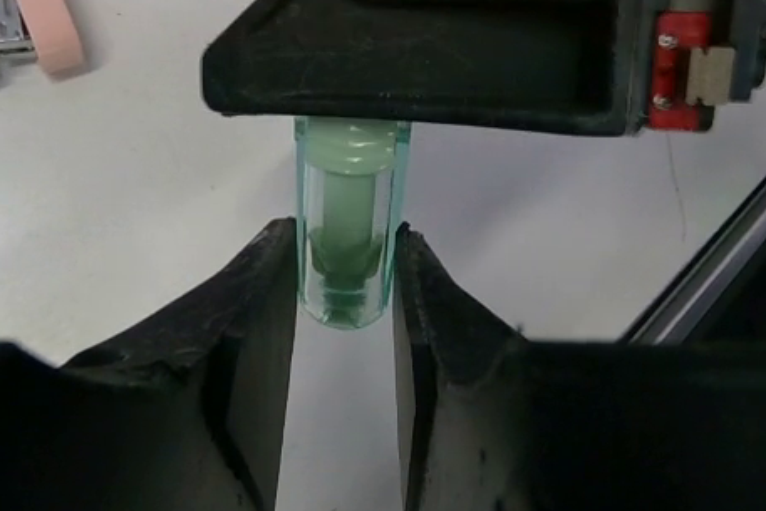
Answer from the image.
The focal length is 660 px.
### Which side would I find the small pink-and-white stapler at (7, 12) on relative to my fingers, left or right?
left

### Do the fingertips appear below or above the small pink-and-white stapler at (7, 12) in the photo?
below

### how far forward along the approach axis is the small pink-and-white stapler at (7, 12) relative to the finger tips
11.0 centimeters

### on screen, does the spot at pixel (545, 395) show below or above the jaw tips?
below

